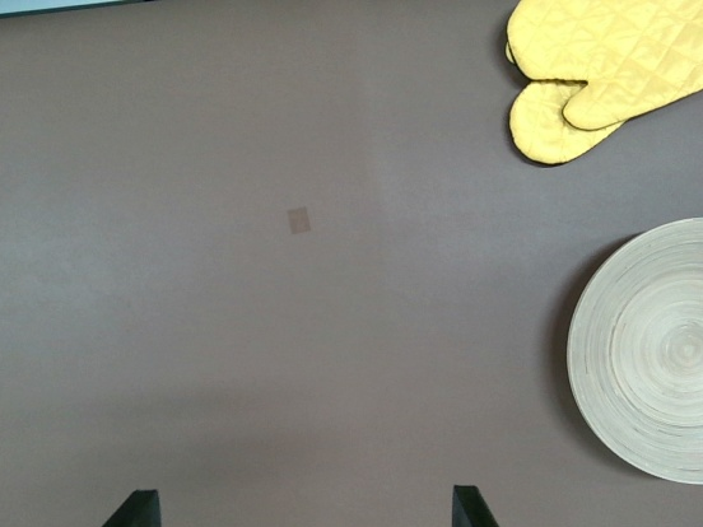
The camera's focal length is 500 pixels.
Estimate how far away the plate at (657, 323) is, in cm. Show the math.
True span ~ 27.6 cm
Edge pixels: (655, 229), (655, 475)
Span in pixels = 475 - 229 = 246 px
Distance = focal length * true span / span in pixels = 500 * 27.6 / 246 = 56.1 cm
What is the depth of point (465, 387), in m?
0.591
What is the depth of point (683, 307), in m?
0.564
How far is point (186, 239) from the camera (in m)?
0.598
